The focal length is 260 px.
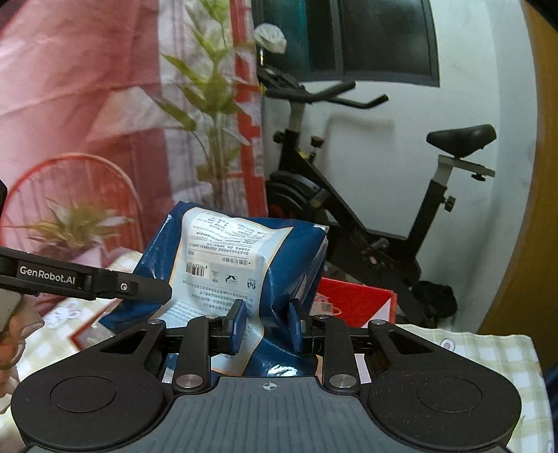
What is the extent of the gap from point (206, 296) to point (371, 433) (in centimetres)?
13.4

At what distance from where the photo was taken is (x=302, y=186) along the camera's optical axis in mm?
1012

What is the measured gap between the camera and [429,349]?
6.4 cm

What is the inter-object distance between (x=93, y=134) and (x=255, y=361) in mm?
629

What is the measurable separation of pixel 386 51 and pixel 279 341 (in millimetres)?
1361

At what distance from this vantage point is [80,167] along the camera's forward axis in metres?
0.480

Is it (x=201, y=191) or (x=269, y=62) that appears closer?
(x=201, y=191)

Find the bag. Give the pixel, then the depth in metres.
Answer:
(237,261), 0.151 metres

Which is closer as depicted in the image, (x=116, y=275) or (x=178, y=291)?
(x=116, y=275)

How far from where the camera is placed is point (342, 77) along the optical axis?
1.086m

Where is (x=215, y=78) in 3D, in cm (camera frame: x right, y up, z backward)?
(-16.2, 52.3, -69.4)

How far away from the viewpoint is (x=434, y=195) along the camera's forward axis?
705 millimetres

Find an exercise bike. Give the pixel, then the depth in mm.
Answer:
(343, 210), 963 mm

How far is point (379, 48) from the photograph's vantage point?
90.6 cm

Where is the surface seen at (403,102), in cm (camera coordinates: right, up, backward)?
(58.0, 60.0, -87.3)

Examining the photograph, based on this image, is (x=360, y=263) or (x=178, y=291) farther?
(x=360, y=263)

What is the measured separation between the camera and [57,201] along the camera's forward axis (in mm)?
455

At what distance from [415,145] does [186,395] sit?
1.172 metres

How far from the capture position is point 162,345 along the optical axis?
0.080 metres
